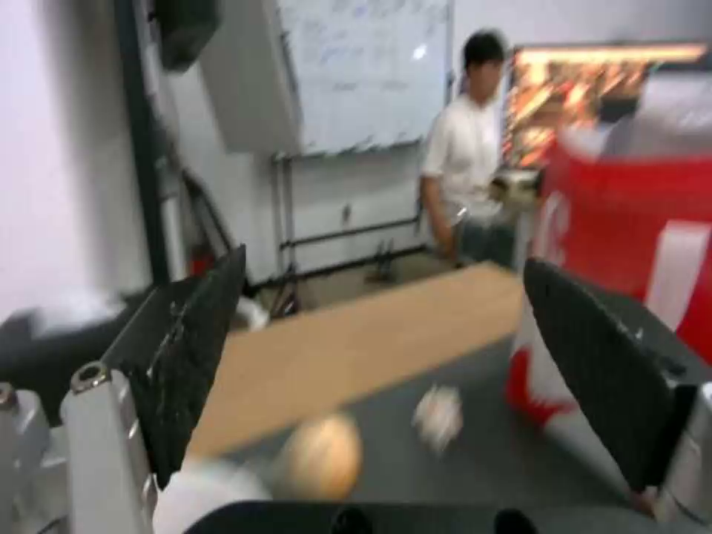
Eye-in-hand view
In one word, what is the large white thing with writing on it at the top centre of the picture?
Whiteboard

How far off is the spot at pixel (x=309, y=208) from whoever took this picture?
The depth is 306 cm.

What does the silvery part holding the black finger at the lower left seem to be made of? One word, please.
Metal

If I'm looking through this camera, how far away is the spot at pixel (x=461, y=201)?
That's 212 cm.

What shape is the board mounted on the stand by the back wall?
The board is rectangular.

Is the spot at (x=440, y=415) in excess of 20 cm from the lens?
yep

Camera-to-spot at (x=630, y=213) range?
It's roughly 27 cm from the lens.

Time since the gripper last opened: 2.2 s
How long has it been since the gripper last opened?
2.2 seconds

